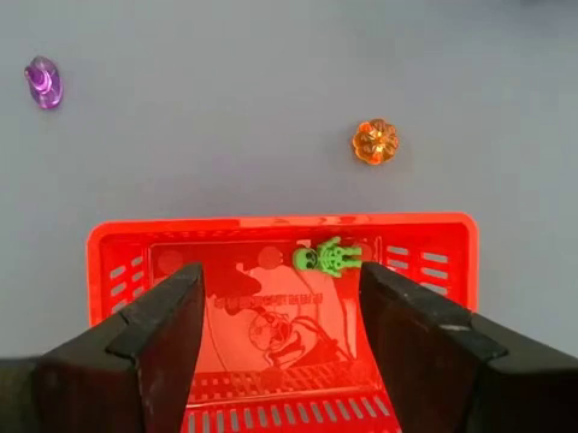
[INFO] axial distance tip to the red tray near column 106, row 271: 31 mm
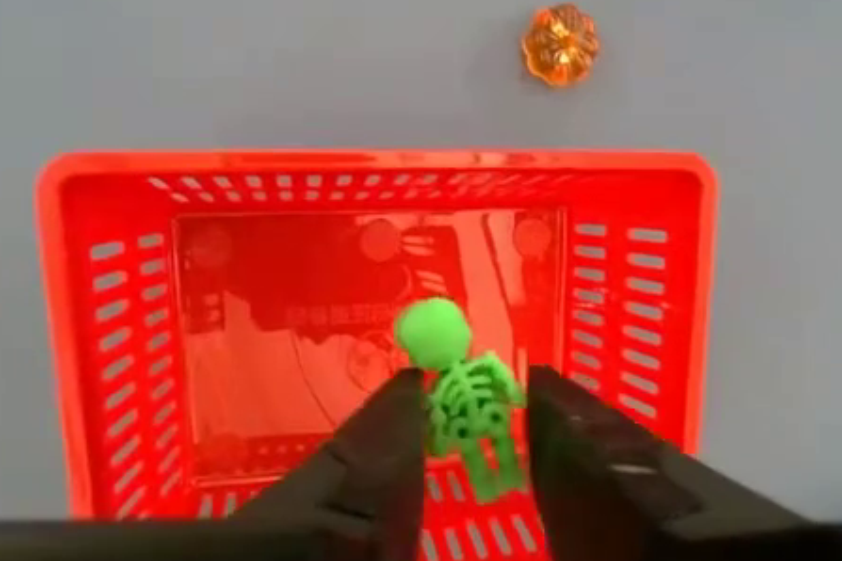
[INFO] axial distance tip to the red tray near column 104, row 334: 30 mm
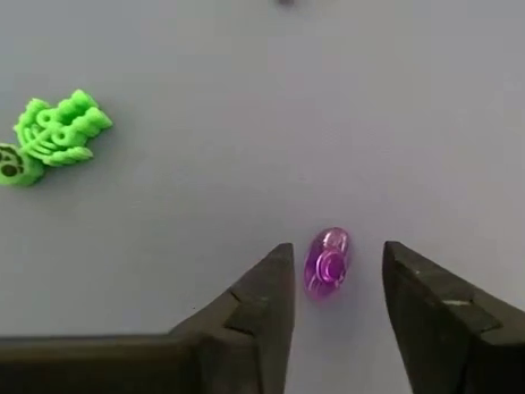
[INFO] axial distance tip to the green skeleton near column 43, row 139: 8 mm
